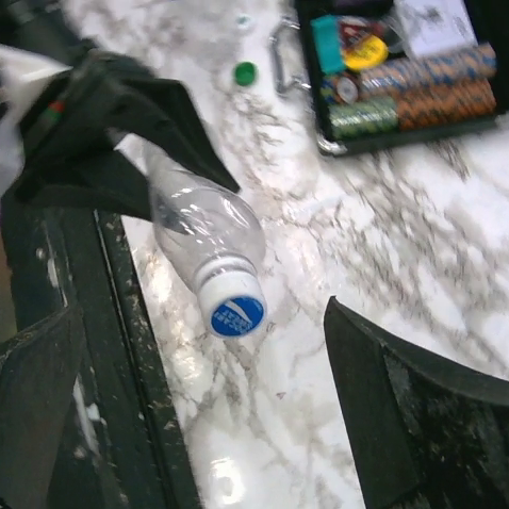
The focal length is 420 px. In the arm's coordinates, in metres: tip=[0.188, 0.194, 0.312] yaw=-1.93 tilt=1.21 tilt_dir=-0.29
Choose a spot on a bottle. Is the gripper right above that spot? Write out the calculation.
Bottle: at (210, 236)
Going straight down, the gripper lands at: (225, 332)
Gap right in the image ≈ -0.008 m
Gap up in the image ≈ 0.048 m
Image right, in the arm's axes = (cos(yaw), sin(yaw)) = (cos(-1.93), sin(-1.93)) = (-0.352, -0.936)
Image up, in the arm's axes = (-sin(yaw), cos(yaw)) = (0.936, -0.352)
Move = gap right × image right + gap up × image up = -0.008 × (-0.352, -0.936) + 0.048 × (0.936, -0.352) = (0.048, -0.009) m
Goal = tip + move = (0.188, 0.194) + (0.048, -0.009) = (0.236, 0.185) m
Distance to move = √(0.048² + (-0.009)²) = 0.049 m
Lined up (within 0.02 m)? 0.049 ≥ 0.02, so no
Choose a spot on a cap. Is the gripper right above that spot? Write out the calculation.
Cap: at (231, 298)
Going straight down, the gripper lands at: (225, 332)
Gap right in the image ≈ 0.005 m
Gap up in the image ≈ 0.013 m
Image right, in the arm's axes = (cos(yaw), sin(yaw)) = (cos(-1.93), sin(-1.93)) = (-0.352, -0.936)
Image up, in the arm's axes = (-sin(yaw), cos(yaw)) = (0.936, -0.352)
Move = gap right × image right + gap up × image up = 0.005 × (-0.352, -0.936) + 0.013 × (0.936, -0.352) = (0.010, -0.009) m
Goal = tip + move = (0.188, 0.194) + (0.010, -0.009) = (0.198, 0.185) m
Distance to move = √(0.010² + (-0.009)²) = 0.013 m
Lined up (within 0.02 m)? 0.013 < 0.02, so yes
